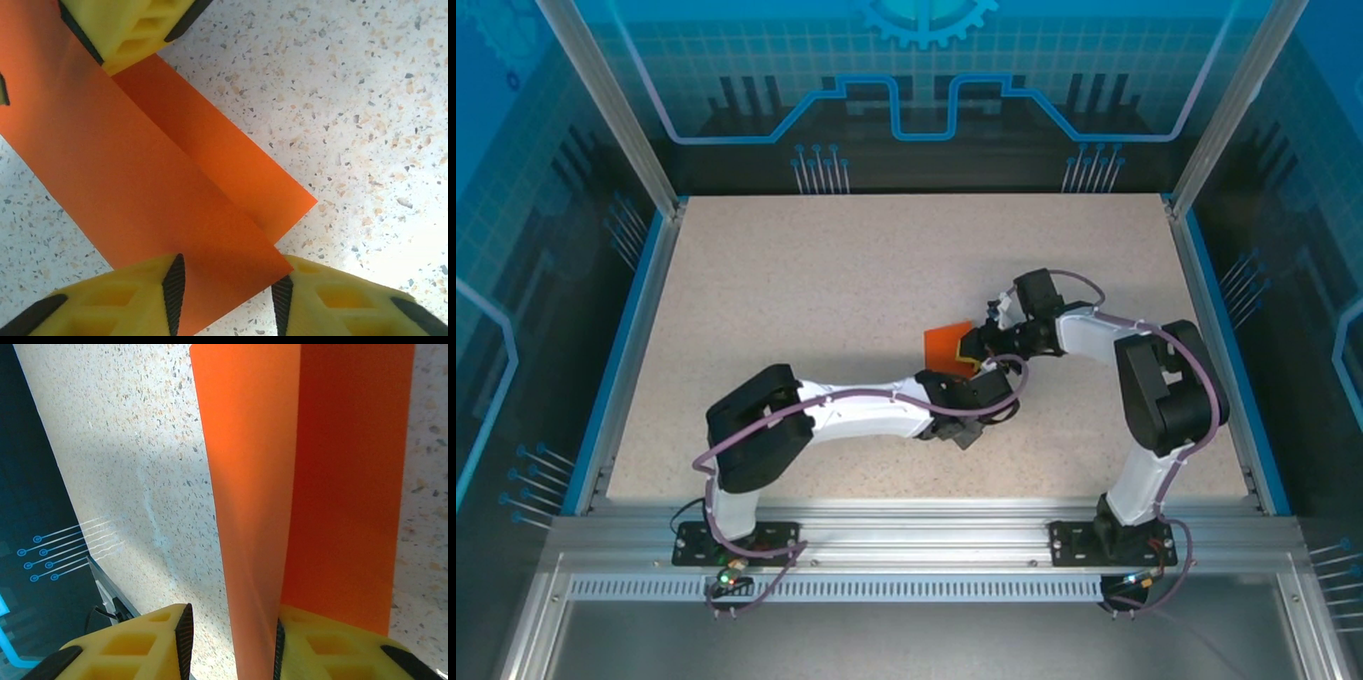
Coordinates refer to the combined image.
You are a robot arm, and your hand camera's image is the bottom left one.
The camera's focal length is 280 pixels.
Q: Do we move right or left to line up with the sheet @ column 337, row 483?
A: Right.
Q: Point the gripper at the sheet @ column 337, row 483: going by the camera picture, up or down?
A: Up.
